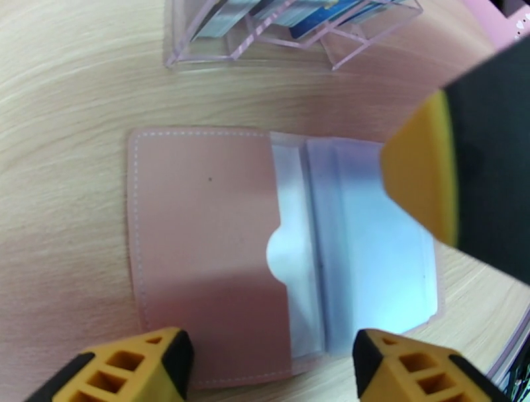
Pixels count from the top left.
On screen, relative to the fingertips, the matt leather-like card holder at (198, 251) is higher.
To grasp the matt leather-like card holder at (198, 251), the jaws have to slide left.
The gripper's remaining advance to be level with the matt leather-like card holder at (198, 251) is 27 millimetres.
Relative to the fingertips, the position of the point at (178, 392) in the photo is lower.
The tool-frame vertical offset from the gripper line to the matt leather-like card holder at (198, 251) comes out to 21 millimetres up.
